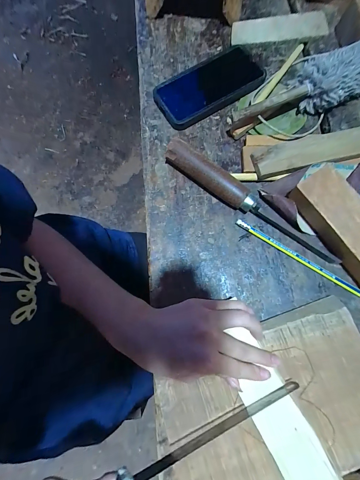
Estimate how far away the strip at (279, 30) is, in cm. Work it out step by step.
Edges: (230, 36), (328, 25)
True size across the view ≈ 15.8 cm
Apparent size = √((328 - 230)² + (36 - 25)²) = 99 px
Focal length ≈ 230 px
Depth = focal length × true size / apparent size = 230 × 15.8 / 99 = 36.7 cm
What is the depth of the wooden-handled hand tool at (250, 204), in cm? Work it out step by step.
Edges: (168, 144), (337, 263)
True size across the view ≈ 26.8 cm
Apparent size = √((337 - 168)² + (263 - 144)²) = 207 px
Depth = focal length × true size / apparent size = 230 × 26.8 / 207 = 29.8 cm
